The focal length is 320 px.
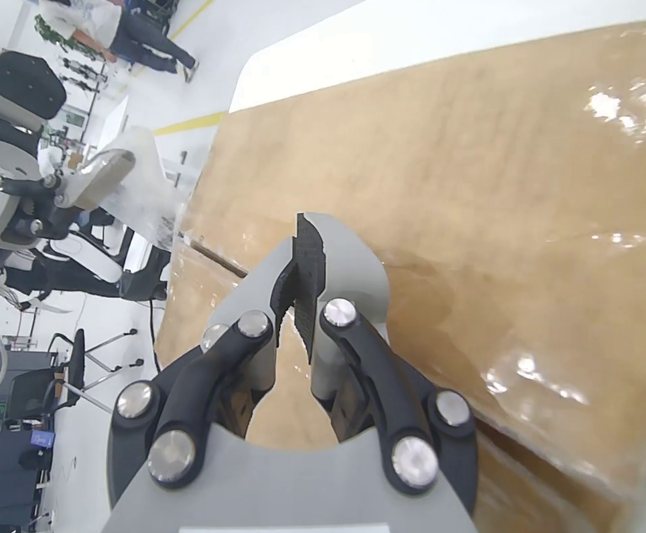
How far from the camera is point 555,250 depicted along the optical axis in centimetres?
8.9

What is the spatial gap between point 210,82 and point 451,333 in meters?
2.931

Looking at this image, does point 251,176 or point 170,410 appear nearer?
point 170,410

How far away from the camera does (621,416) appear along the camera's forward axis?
0.077 m

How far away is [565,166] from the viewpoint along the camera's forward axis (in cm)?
8.9

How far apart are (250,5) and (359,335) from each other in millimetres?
2847

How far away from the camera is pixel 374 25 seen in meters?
0.382

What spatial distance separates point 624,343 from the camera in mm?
78

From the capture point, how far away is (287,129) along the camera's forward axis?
195mm

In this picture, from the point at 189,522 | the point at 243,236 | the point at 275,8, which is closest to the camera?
the point at 189,522

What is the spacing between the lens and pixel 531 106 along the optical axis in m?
0.097

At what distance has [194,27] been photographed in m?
3.018

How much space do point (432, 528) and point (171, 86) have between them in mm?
4084

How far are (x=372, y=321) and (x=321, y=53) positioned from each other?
1.612 feet

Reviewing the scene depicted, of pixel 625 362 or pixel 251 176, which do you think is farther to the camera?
pixel 251 176

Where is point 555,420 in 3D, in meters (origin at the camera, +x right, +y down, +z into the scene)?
(0.060, 0.040, 0.086)

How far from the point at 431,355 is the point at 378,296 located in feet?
0.099

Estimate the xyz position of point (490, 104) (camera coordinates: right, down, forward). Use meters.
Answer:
(0.057, -0.055, 0.106)

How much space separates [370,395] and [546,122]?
0.093m

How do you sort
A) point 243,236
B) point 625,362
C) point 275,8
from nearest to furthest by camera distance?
point 625,362 < point 243,236 < point 275,8

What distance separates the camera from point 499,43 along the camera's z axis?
0.268m

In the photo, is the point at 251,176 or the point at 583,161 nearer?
the point at 583,161

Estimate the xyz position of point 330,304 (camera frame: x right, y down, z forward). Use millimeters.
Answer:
(1, 10, 89)
